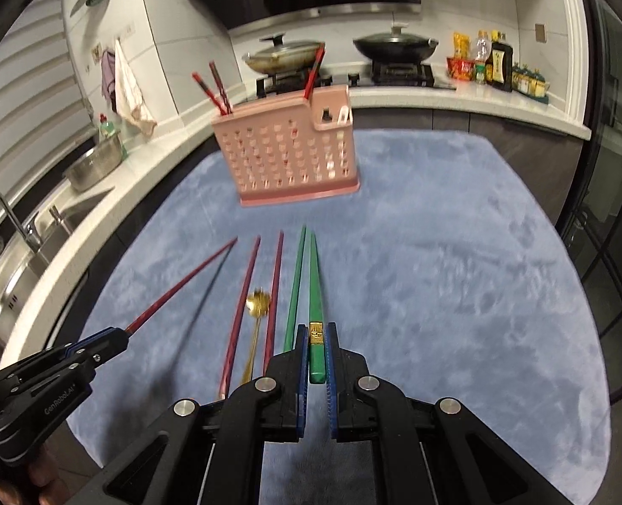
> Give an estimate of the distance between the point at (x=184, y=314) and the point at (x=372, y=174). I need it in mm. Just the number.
335
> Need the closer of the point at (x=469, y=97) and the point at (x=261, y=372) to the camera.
point at (x=261, y=372)
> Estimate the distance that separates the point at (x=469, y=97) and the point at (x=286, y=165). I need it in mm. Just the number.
624
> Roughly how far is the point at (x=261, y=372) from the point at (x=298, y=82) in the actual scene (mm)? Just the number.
1025
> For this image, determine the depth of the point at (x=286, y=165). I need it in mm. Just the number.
348
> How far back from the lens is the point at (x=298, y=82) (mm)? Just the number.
879
